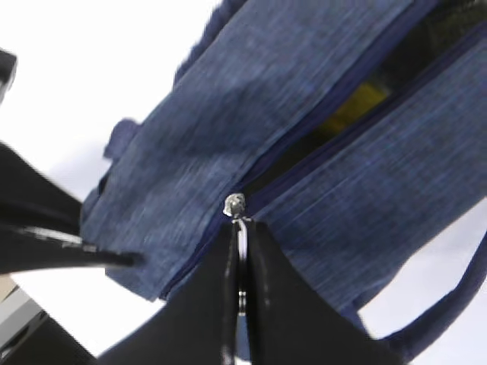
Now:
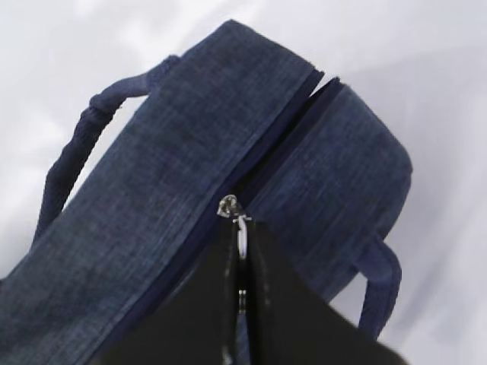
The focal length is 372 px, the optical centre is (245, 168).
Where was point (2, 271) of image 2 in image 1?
[78, 181]
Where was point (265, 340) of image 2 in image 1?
on the gripper
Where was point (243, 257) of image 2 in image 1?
on the gripper
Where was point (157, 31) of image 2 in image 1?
out of view
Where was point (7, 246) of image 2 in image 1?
[83, 157]
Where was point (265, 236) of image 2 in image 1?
on the gripper
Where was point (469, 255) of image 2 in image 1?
out of view
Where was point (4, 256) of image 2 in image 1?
[81, 167]
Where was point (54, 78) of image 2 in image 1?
out of view
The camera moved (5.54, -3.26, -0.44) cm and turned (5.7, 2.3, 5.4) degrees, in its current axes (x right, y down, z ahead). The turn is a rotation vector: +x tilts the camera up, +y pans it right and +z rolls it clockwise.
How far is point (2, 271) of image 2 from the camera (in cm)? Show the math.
Match in image 1: (78, 181)
Lens distortion: small
Corrected for the turn = (78, 181) rotated by (-5.7, -2.3, -5.4) degrees = (62, 236)
Disparity in x = 62 - 2 = 60 px
Pixels from centre = 62 - 245 = -183 px
Depth = (focal length * move right - pixels from centre * move ahead) / disparity = (372 * 5.54 - (-183) * (-0.44)) / 60 = (2060.88 - 80.52) / 60 = 1980.36 / 60 = 33.0 cm
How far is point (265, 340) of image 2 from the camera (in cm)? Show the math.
Match in image 1: it moves with the camera, so can't triangulate
Estimated depth: about 6.3 cm
